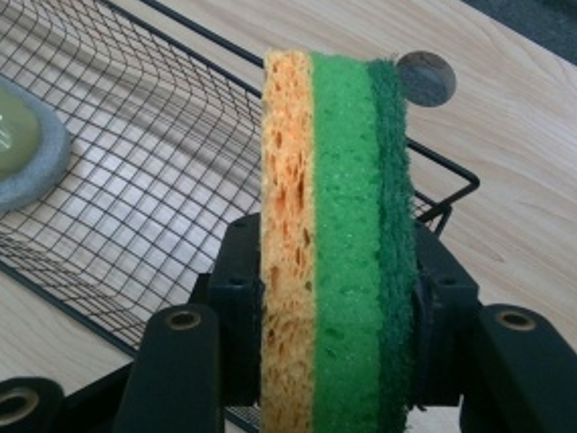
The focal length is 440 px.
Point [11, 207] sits 27.3 centimetres from the camera.
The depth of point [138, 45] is 32.6 centimetres.
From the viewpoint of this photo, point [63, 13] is 32.7 centimetres away.
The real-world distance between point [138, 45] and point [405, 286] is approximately 31.5 centimetres.
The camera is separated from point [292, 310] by 7.3 centimetres.
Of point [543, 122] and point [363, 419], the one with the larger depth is point [543, 122].
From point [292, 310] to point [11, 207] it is 26.6 centimetres.
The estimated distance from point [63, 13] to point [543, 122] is 37.3 centimetres.
